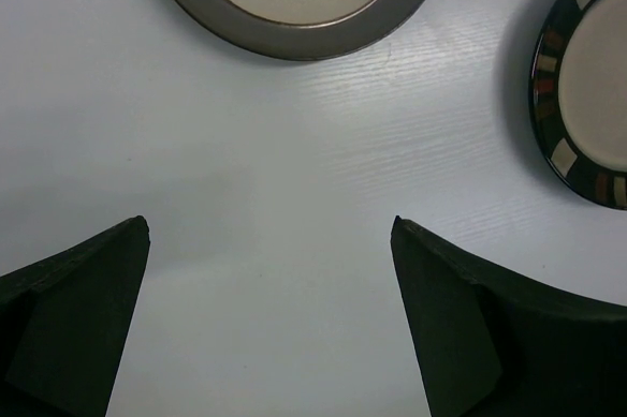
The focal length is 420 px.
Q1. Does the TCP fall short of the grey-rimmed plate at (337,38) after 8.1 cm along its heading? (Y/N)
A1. Y

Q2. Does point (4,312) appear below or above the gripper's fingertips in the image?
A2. below

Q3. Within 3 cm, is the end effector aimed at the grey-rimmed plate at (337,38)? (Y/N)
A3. N

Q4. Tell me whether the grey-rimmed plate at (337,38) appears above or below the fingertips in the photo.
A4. above

